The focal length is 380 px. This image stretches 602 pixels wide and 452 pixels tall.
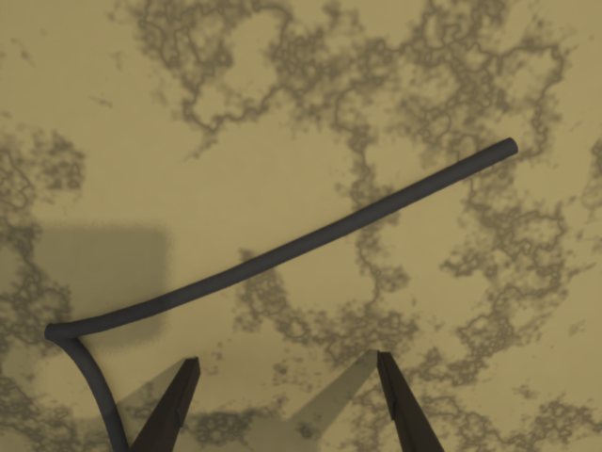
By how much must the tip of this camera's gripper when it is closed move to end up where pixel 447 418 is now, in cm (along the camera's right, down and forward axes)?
(7.1, 3.2, 1.8)

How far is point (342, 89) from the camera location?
0.408ft

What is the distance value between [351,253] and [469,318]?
2.26 inches

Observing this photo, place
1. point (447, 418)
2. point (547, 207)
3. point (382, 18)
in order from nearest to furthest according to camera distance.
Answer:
point (382, 18) → point (547, 207) → point (447, 418)

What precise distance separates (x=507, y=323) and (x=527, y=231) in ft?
0.131

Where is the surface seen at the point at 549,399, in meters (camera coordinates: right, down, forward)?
(0.110, 0.077, 0.170)

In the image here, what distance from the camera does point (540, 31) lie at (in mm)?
121

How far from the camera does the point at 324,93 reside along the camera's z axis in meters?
0.125

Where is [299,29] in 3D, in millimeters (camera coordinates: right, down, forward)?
(0, -60, 118)

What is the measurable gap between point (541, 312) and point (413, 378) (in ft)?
0.191

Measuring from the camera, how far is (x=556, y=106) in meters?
0.129

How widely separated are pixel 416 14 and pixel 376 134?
0.037 m

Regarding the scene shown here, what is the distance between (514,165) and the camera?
5.30 inches

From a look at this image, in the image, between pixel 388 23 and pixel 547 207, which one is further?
pixel 547 207

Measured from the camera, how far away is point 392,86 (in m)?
0.125

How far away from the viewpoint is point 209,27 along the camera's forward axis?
11.7 centimetres

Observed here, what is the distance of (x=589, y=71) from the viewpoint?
0.411 ft

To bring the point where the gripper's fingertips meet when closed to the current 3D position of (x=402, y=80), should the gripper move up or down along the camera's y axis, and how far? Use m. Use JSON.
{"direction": "up", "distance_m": 0.101}

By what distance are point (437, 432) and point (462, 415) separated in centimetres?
1.4

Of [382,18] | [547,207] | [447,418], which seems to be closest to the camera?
[382,18]

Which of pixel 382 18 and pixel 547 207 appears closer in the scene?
pixel 382 18

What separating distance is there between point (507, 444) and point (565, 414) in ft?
0.096

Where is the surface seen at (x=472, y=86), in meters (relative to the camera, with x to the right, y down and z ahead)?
(0.056, -0.046, 0.125)

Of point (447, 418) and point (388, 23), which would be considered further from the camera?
point (447, 418)

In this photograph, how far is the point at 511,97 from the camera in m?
0.127

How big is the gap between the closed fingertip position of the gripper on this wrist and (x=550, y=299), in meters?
0.108
